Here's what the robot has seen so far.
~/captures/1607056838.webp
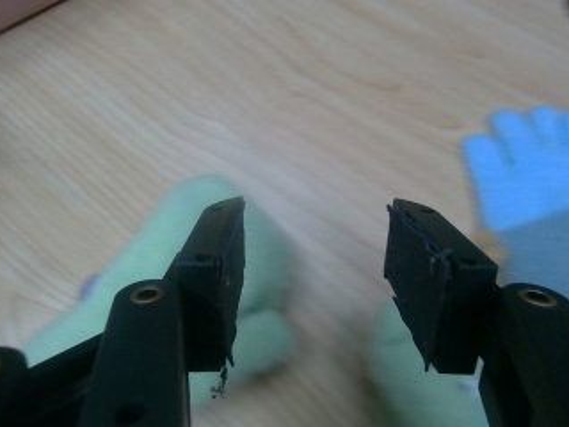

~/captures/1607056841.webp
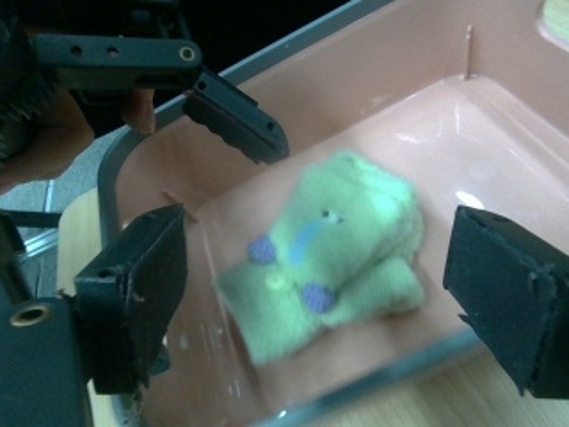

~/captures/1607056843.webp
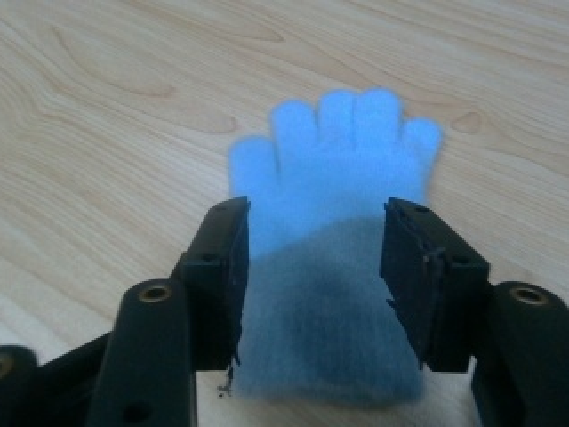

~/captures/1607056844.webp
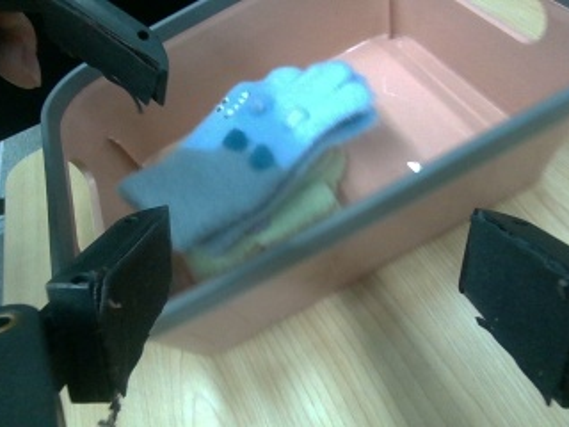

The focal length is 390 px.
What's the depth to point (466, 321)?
From where the picture was taken, point (466, 321) is about 197 mm away.
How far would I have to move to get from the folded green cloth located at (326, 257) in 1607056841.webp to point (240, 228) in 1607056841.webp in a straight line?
The Euclidean distance from the folded green cloth located at (326, 257) in 1607056841.webp to point (240, 228) in 1607056841.webp measures 97 mm.
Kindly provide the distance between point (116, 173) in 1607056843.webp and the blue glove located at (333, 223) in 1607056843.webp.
Measured in 3D, the distance from point (116, 173) in 1607056843.webp to the blue glove located at (333, 223) in 1607056843.webp is 102 mm.
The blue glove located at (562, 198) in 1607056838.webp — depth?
The z-distance from the camera to the blue glove located at (562, 198) in 1607056838.webp is 188 mm.
